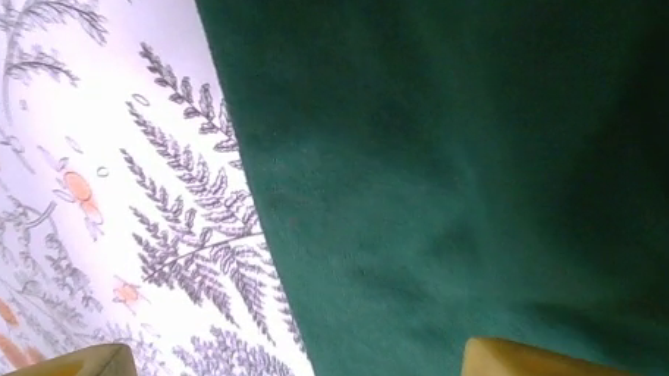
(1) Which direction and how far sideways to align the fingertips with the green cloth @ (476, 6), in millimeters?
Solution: 23 to the right
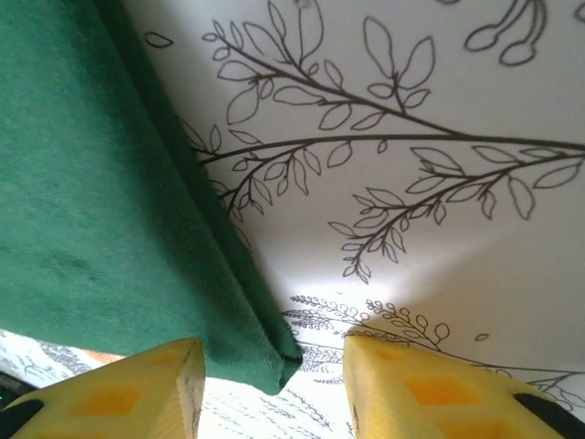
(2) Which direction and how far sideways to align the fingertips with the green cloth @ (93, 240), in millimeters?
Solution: 46 to the left
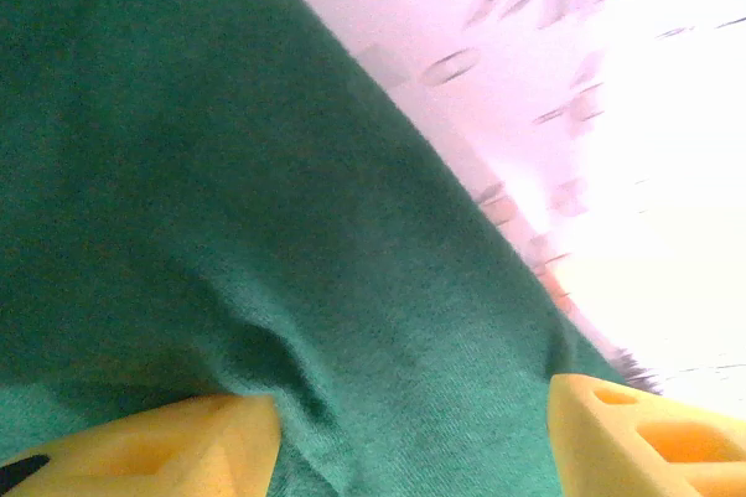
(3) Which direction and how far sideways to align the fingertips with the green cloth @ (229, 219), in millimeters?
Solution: 29 to the left
